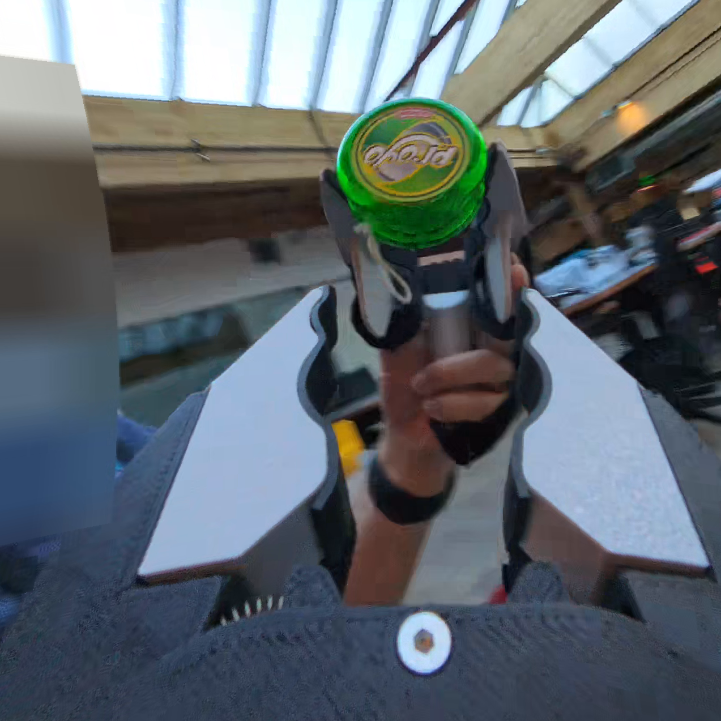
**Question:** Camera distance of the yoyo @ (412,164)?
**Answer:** The depth is 16.2 cm.

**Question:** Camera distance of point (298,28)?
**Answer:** The depth is 466.7 cm.

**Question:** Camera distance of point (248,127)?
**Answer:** The depth is 467.2 cm.

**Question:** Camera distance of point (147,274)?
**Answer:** The depth is 513.3 cm.

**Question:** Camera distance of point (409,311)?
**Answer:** The depth is 24.2 cm.

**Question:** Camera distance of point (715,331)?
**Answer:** The depth is 187.9 cm.

